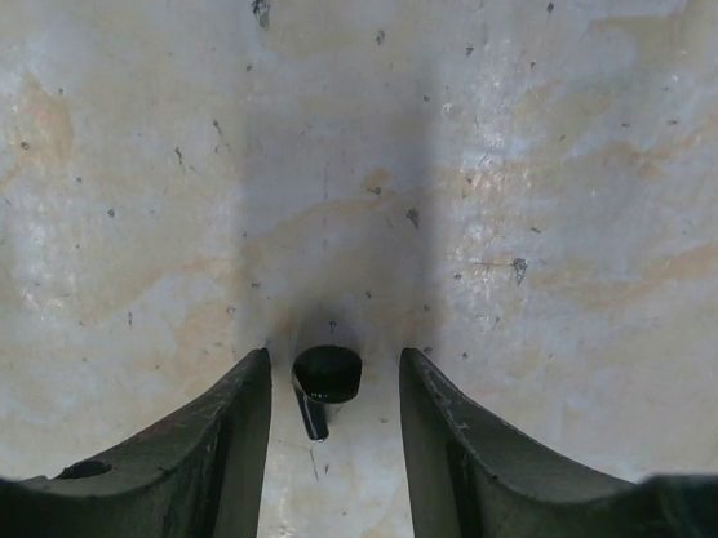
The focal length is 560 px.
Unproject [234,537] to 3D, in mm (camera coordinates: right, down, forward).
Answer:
(-21, 45, 92)

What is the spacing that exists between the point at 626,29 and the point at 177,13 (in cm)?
9.6

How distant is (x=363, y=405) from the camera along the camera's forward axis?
0.514 ft

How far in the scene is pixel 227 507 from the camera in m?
0.085

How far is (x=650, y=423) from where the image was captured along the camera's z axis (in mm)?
159

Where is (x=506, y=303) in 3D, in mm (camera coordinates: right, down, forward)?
(38, 9, 144)

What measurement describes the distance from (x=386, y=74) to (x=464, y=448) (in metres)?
0.081

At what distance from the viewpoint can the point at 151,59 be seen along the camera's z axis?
122 millimetres

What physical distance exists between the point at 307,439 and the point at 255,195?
2.88 inches

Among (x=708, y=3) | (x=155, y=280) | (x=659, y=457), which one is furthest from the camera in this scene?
(x=659, y=457)

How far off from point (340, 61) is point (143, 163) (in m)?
0.051

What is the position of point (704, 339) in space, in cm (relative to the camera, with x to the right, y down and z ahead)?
(9.2, 1.9, 14.8)

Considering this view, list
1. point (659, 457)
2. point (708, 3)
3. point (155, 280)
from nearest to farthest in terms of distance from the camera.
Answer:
point (708, 3) → point (155, 280) → point (659, 457)

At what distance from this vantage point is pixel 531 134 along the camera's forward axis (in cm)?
12.8

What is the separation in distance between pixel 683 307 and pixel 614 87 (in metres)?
0.061

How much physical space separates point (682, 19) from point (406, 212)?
2.79 inches

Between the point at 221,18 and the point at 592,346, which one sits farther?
the point at 592,346

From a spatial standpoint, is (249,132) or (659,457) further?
(659,457)

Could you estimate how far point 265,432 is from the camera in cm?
12.9

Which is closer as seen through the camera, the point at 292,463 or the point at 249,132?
the point at 249,132

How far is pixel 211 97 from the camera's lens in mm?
125

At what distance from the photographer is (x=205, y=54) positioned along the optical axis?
0.400ft

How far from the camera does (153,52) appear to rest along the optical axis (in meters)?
0.122
